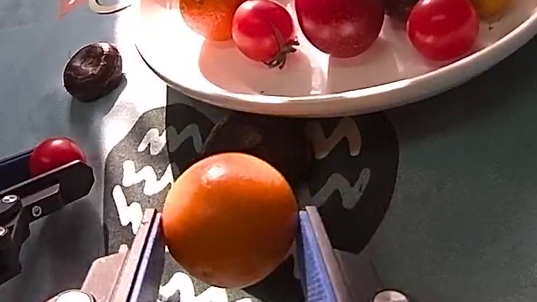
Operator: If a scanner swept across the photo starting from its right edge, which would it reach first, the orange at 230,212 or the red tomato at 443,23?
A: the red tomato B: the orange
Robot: A
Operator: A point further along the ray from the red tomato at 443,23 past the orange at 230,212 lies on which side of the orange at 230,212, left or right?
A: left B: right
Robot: A
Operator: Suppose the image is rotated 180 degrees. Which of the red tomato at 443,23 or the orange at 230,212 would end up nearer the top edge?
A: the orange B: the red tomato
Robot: A
